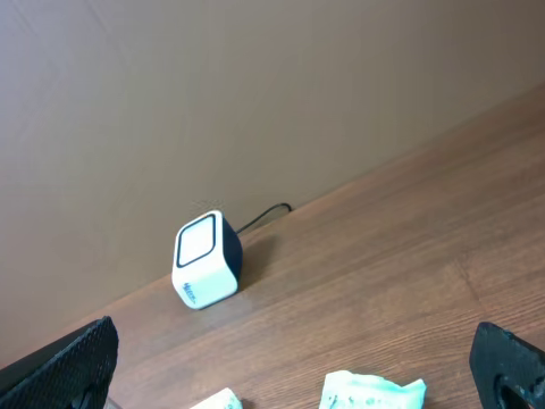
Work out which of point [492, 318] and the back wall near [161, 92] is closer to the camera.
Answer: point [492, 318]
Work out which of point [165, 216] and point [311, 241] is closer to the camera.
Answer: point [311, 241]
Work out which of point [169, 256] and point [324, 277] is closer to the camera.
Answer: point [324, 277]
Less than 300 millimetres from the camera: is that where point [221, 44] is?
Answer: nope
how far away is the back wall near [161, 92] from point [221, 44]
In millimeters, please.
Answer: 119
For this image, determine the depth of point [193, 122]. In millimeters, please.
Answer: 589
